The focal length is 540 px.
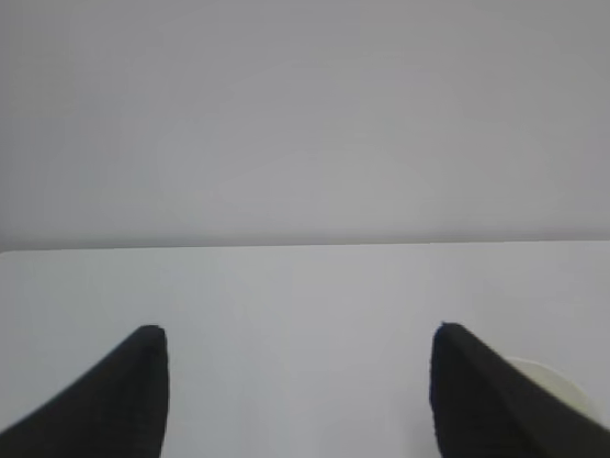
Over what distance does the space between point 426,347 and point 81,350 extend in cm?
35.3

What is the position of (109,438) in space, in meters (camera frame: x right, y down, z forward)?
(-0.030, 0.033, 0.084)

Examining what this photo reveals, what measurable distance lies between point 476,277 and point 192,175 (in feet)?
1.22

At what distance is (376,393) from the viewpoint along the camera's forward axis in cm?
51.5

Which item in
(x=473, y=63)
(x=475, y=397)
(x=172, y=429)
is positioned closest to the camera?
(x=475, y=397)

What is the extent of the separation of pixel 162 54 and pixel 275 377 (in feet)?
1.19

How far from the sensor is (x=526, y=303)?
2.059 ft

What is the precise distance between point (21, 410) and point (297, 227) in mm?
384

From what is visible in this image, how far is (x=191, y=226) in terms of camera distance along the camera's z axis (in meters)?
0.72

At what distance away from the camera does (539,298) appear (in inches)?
25.02

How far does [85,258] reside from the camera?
0.68 m

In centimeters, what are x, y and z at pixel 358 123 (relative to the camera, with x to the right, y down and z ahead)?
(6.4, -12.6, 64.7)

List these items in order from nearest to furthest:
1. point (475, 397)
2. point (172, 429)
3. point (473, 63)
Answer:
point (475, 397) → point (172, 429) → point (473, 63)

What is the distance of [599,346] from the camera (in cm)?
57.4

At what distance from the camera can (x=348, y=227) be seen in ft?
2.41

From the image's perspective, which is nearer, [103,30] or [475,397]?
[475,397]

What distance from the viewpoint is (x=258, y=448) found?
0.46 metres

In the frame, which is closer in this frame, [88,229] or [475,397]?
[475,397]

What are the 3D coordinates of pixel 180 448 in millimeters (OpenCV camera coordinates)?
(-106, 186, 459)

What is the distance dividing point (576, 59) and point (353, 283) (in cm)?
35.6

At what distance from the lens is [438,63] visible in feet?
2.00

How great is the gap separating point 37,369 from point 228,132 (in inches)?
12.84

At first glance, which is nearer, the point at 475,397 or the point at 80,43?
the point at 475,397
